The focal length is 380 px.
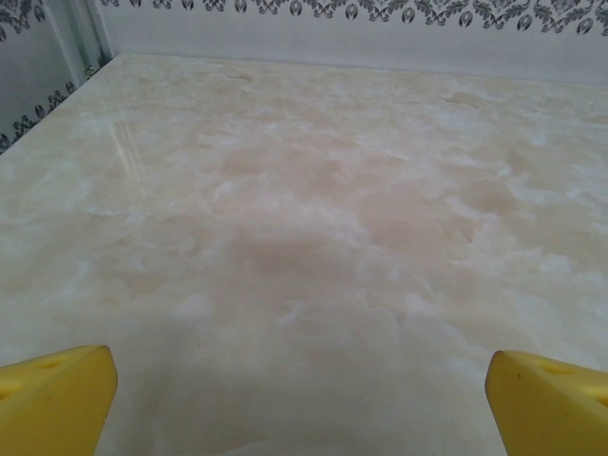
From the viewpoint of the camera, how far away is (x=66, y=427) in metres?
0.077

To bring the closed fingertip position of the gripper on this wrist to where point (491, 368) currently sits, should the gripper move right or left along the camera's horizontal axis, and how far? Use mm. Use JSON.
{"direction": "right", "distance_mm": 48}

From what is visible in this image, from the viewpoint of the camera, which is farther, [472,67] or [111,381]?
[472,67]

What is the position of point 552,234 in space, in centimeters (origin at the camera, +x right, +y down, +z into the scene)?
(15.6, 0.2, 22.7)

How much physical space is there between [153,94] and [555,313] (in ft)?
1.145

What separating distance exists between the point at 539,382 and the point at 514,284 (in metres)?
0.141

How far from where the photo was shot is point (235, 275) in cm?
20.0

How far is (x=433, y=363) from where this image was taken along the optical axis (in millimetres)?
167

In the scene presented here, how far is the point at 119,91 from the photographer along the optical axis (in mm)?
346

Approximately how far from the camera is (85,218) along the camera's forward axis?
22.7 cm

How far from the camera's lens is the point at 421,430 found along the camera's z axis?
14.7cm

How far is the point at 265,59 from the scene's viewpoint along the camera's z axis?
0.436 metres

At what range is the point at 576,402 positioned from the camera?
0.066 m

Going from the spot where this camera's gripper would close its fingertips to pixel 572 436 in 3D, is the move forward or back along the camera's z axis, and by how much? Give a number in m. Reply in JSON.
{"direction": "back", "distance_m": 0.027}

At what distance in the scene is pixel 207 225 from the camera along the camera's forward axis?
8.87 inches

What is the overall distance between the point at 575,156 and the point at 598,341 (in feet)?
0.564

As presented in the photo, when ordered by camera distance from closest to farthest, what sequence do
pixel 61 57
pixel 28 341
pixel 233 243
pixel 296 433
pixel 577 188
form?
pixel 296 433
pixel 28 341
pixel 233 243
pixel 577 188
pixel 61 57

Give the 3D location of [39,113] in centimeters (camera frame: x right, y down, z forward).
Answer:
(-27.5, -12.5, 39.3)

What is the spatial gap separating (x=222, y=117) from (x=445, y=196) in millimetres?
190

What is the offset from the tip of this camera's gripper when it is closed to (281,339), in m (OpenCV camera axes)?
(-0.008, 0.016, 0.081)

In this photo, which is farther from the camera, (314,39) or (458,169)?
(314,39)

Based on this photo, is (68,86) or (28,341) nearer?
(28,341)

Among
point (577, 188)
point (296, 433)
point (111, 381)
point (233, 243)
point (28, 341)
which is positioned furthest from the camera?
point (577, 188)

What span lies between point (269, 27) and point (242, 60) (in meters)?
0.048

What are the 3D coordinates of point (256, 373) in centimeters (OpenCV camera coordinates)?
(-1.8, 6.2, 16.2)

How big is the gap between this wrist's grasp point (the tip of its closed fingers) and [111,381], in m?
0.048

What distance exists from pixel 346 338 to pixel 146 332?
9.4 cm
